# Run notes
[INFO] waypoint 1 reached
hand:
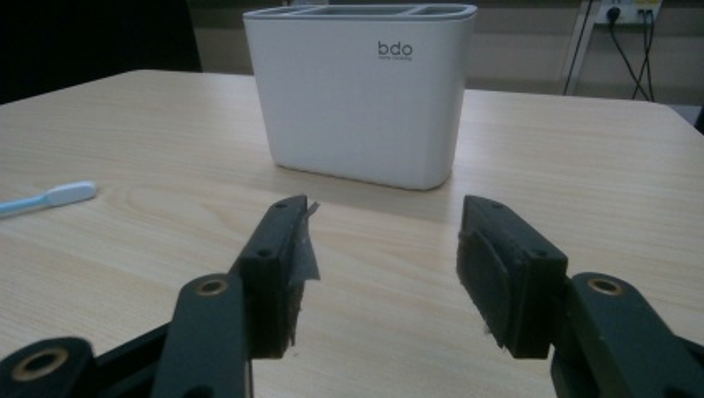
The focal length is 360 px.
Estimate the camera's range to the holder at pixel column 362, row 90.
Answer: 9.0 inches
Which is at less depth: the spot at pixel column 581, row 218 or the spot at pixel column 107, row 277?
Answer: the spot at pixel column 107, row 277
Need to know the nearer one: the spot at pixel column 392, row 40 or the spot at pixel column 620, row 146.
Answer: the spot at pixel column 392, row 40
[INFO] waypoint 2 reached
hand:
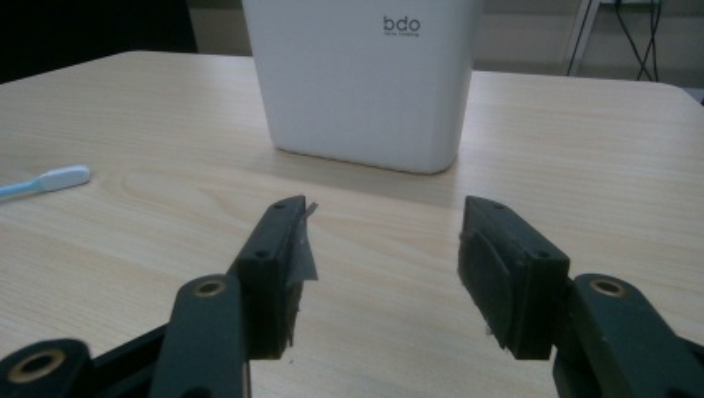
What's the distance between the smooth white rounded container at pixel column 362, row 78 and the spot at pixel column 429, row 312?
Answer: 5.6 inches
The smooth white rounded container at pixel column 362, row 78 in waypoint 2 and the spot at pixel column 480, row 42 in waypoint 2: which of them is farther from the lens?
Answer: the spot at pixel column 480, row 42 in waypoint 2
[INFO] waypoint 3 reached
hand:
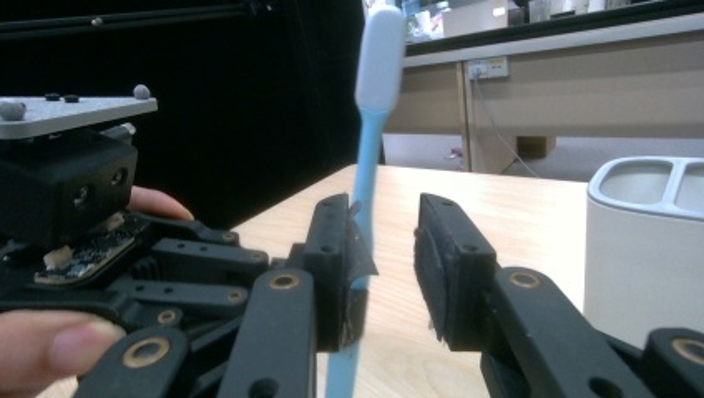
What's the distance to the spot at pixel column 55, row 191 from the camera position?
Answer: 4.6 inches
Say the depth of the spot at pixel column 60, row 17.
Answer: 38.6 inches
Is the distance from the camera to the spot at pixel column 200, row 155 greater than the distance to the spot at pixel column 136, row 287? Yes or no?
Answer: yes
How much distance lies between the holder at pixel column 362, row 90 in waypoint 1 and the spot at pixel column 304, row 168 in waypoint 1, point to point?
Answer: 3.3 inches
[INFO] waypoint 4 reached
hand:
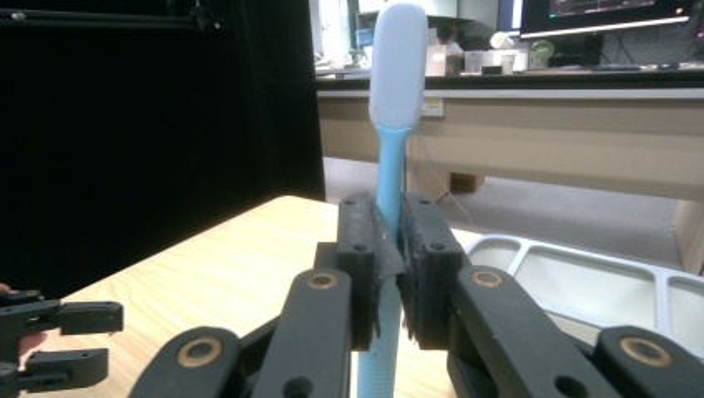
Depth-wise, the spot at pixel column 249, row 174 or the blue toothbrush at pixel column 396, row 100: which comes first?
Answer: the blue toothbrush at pixel column 396, row 100
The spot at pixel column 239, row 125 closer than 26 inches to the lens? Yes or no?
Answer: no
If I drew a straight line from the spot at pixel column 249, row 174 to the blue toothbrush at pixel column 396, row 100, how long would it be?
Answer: 62.9 inches
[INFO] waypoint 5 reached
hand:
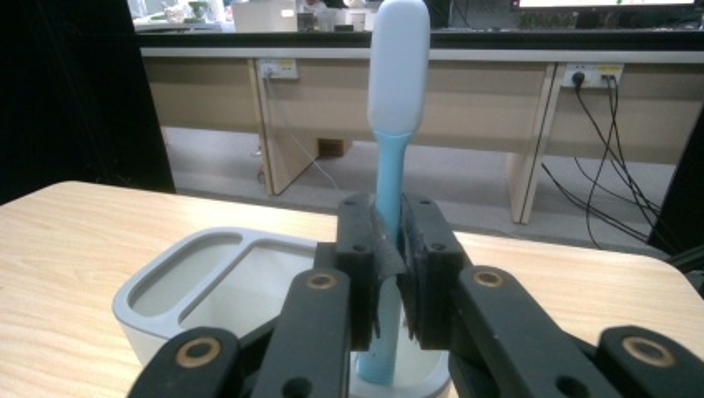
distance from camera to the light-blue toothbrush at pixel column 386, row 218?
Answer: 3.9 inches
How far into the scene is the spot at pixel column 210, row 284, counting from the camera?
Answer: 6.6 inches
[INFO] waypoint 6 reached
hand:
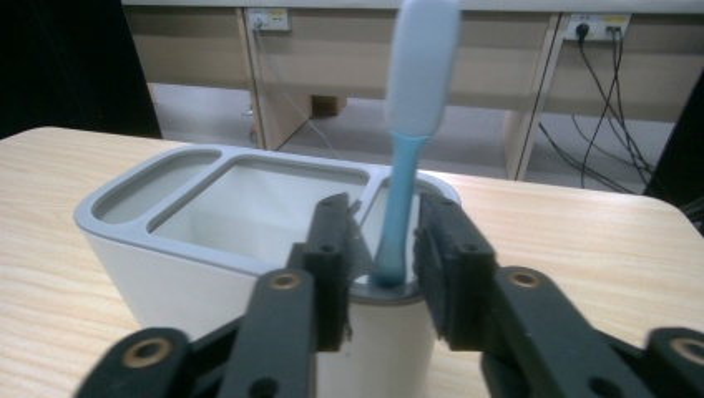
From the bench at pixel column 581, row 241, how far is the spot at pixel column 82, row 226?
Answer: 12.9 inches
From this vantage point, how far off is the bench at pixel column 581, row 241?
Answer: 11.4 inches
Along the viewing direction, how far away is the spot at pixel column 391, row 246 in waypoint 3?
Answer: 15.8 inches
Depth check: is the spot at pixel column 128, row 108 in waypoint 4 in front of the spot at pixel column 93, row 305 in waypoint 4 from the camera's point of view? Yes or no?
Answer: no
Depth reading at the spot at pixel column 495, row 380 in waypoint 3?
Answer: 2.6 inches
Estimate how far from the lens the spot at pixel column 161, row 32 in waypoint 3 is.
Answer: 45.4 inches
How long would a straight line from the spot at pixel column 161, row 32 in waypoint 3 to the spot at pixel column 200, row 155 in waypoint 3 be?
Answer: 16.2 inches
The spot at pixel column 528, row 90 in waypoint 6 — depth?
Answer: 51.2 inches
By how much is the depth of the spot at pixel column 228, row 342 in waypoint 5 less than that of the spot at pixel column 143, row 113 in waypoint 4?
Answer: 46.5 inches
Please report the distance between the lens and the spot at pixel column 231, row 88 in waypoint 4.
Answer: 57.8 inches
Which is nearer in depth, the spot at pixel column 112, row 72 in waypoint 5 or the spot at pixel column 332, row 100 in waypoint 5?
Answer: the spot at pixel column 112, row 72 in waypoint 5
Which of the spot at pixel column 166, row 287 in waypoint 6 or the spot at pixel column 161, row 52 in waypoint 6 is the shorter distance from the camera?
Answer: the spot at pixel column 166, row 287 in waypoint 6
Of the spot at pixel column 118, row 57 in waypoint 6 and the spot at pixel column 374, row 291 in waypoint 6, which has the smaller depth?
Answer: the spot at pixel column 374, row 291 in waypoint 6
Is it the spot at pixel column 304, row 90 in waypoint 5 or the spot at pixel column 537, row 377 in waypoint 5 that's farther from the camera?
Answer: the spot at pixel column 304, row 90 in waypoint 5
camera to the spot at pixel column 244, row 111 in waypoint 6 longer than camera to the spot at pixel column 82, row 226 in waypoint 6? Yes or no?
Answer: yes
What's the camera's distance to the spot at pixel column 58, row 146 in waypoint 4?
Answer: 42.1 inches
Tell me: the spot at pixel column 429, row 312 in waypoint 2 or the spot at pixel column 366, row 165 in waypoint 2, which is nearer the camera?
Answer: the spot at pixel column 429, row 312 in waypoint 2
